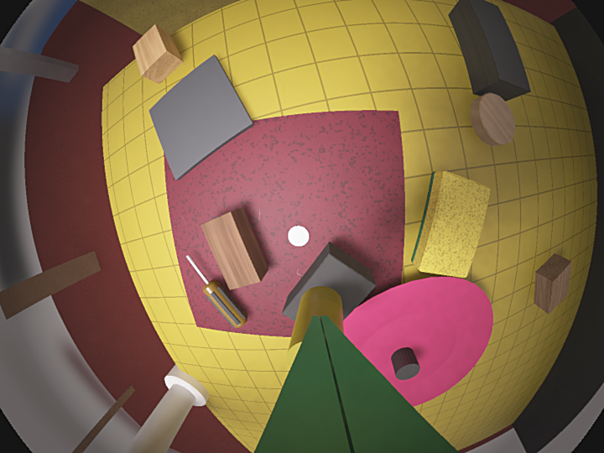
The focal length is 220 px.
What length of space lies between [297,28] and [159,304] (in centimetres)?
39.6

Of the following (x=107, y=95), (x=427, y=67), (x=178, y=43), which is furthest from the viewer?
(x=107, y=95)

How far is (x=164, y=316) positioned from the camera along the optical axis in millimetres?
265

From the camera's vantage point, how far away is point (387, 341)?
0.729 feet

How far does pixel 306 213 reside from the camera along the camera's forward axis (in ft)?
0.68

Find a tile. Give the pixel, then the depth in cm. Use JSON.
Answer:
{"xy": [199, 117], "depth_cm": 19.2}

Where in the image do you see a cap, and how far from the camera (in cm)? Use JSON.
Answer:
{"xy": [405, 363], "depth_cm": 19.6}

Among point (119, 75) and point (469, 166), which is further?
point (119, 75)

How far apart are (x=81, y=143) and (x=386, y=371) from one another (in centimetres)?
229.0

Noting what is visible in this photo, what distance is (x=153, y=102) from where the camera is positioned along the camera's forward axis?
20.1 cm

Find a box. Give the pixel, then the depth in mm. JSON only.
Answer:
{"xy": [335, 278], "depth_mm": 177}

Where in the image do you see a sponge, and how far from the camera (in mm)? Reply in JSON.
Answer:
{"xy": [450, 225], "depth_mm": 166}

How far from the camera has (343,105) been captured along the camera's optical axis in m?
0.18

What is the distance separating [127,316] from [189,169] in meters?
1.94

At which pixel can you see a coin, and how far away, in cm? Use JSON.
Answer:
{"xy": [299, 236], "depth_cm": 21.0}

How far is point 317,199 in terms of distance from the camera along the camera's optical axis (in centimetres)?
20.3

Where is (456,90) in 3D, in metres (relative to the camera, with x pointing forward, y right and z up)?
(0.159, 0.164, 0.145)

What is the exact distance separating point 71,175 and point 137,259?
2097 millimetres

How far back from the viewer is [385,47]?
16.1cm

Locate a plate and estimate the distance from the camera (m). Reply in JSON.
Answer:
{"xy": [426, 327], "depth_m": 0.213}

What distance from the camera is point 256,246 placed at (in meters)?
0.21

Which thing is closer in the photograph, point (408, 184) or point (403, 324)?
point (408, 184)

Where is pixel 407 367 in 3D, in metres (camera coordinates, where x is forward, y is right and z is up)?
(0.194, 0.120, -0.161)
